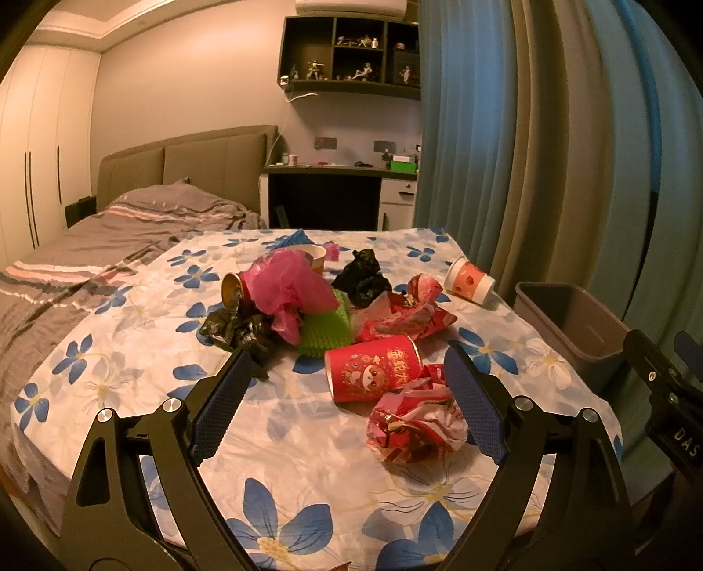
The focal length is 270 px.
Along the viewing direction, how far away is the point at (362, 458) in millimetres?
193
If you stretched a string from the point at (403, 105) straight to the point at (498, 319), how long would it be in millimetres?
1977
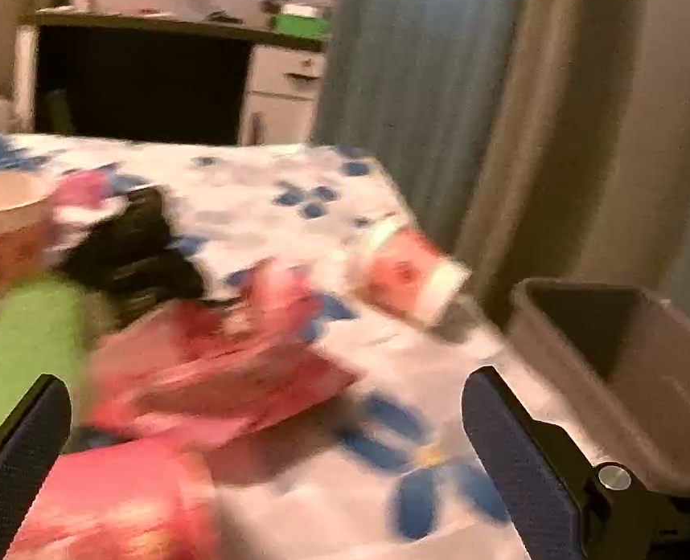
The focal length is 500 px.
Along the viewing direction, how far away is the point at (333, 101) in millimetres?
1279
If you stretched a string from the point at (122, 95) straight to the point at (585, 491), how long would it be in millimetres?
1725
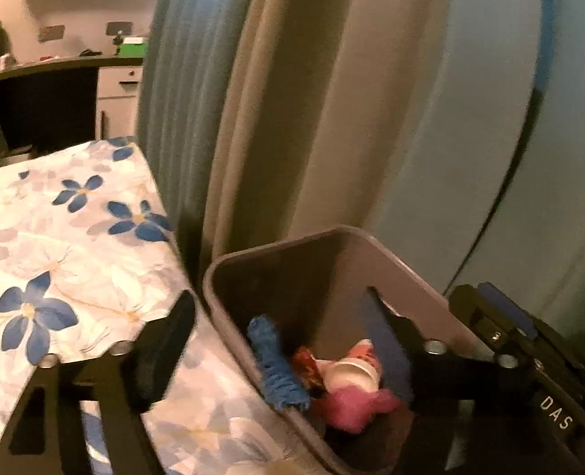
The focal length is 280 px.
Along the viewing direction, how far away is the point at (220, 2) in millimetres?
356
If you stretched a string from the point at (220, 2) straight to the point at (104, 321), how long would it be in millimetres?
535
